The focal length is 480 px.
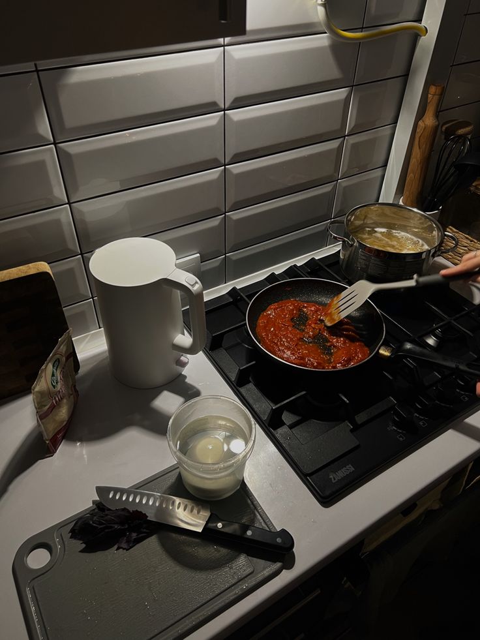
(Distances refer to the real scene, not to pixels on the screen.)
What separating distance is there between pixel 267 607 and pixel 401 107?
1042 mm

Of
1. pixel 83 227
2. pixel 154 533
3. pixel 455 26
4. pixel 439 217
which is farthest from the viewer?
pixel 439 217

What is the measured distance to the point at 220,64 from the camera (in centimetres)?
82

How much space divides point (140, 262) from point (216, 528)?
41 centimetres

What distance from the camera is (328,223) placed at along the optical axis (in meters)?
1.20

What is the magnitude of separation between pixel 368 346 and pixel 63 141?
64 cm

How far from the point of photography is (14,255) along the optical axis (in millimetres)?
807

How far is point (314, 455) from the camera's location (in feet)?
2.52

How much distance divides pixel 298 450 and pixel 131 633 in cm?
34

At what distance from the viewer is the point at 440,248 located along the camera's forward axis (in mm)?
1045

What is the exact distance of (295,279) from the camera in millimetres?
1026

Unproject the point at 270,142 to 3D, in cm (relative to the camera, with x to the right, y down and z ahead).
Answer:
(6, -35, 97)

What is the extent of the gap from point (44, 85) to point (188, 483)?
2.01ft

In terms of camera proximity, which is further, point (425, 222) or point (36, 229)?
point (425, 222)

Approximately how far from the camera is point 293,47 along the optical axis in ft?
2.86

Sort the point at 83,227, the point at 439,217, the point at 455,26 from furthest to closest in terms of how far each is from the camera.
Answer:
the point at 439,217, the point at 455,26, the point at 83,227

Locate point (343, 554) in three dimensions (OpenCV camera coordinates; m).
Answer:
(0.17, 0.38, 0.79)

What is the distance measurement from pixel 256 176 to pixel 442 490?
30.5 inches

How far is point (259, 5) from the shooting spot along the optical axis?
791 millimetres

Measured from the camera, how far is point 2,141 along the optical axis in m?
0.70

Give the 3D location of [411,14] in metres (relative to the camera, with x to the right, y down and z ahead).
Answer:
(0.35, -0.62, 0.98)

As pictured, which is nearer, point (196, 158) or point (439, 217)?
point (196, 158)

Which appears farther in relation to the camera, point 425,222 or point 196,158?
point 425,222
